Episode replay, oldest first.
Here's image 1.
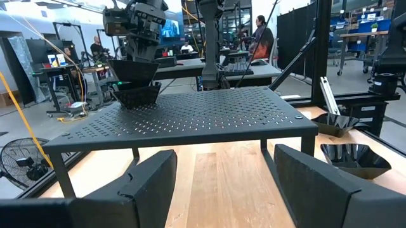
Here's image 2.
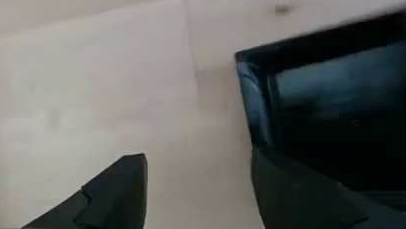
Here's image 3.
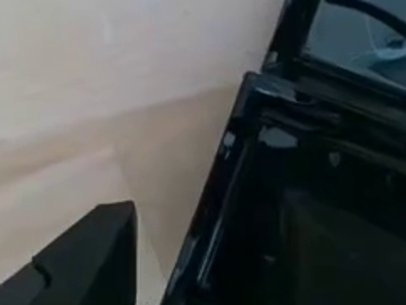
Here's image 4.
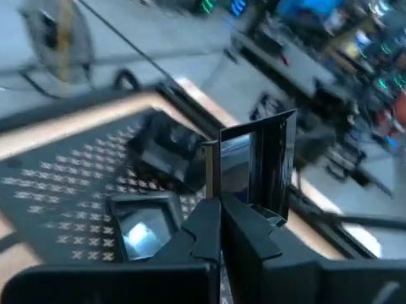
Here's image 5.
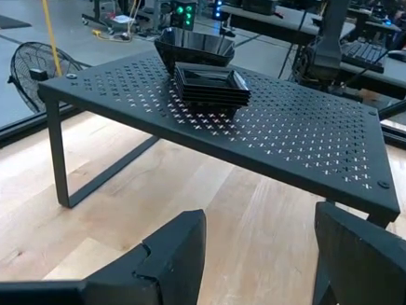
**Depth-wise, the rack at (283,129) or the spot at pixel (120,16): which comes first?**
Measured from the camera, the closer of the rack at (283,129) and the spot at pixel (120,16) is the rack at (283,129).

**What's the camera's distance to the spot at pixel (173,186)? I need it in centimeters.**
The spot at pixel (173,186) sits 44 centimeters from the camera.

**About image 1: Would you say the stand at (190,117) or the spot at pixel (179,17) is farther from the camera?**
As for the stand at (190,117) and the spot at pixel (179,17), the farther away is the spot at pixel (179,17).

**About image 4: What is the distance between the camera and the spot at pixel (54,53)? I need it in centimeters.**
In camera coordinates, the spot at pixel (54,53) has a depth of 165 centimeters.

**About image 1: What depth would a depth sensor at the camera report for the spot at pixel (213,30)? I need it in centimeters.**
The distance from the camera to the spot at pixel (213,30) comes out to 68 centimeters.

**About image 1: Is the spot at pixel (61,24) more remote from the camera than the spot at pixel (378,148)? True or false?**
True.

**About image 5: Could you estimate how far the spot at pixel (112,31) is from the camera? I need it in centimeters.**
The estimated depth of the spot at pixel (112,31) from the camera is 402 centimeters.

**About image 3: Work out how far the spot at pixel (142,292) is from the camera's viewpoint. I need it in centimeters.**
In camera coordinates, the spot at pixel (142,292) has a depth of 14 centimeters.

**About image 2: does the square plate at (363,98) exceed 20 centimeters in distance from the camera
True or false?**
False.

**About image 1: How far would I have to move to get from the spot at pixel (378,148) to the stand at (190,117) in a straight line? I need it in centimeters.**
A straight line from the spot at pixel (378,148) to the stand at (190,117) would be 43 centimeters long.

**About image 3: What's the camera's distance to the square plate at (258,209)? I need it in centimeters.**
Measured from the camera, the square plate at (258,209) is 14 centimeters away.

